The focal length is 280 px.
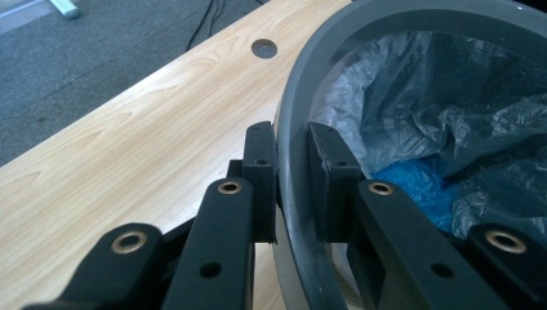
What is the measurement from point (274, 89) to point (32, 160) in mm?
371

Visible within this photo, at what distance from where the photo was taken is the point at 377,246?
0.209 feet

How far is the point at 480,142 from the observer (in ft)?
0.85

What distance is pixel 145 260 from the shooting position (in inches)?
2.19

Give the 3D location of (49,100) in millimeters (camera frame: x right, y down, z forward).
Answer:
(-887, -218, 1100)

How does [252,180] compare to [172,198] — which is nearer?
[252,180]

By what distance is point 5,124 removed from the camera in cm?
103.8

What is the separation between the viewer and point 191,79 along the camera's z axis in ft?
1.56

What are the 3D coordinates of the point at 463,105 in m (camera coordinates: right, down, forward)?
(0.182, -0.048, 0.266)

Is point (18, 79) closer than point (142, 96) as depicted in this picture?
No

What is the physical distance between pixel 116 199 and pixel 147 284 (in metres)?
0.38

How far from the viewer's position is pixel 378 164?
0.29 metres

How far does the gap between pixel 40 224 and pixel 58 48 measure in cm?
119.6

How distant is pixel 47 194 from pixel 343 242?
0.43 meters

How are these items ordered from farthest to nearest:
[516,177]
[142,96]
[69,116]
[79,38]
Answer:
[79,38] > [69,116] > [142,96] > [516,177]

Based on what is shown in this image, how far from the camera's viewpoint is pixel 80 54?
1.21 meters

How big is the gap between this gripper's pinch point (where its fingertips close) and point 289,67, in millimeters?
431

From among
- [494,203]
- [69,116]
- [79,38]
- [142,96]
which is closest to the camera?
[494,203]

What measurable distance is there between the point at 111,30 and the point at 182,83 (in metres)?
1.11

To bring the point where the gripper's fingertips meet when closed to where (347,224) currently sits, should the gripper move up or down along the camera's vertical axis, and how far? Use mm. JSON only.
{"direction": "down", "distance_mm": 25}

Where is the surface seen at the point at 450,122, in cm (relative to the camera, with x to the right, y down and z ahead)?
(17.3, -3.2, 27.2)

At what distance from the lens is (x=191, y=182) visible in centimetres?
40.1

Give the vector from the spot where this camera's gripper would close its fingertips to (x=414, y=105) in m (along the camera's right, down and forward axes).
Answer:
(0.134, -0.044, 0.166)

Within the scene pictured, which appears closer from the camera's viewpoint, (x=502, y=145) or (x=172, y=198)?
(x=502, y=145)

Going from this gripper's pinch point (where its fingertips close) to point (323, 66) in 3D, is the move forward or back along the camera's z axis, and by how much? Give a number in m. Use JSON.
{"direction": "forward", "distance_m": 0.021}

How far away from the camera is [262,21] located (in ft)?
1.80

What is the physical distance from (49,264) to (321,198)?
1.315 ft
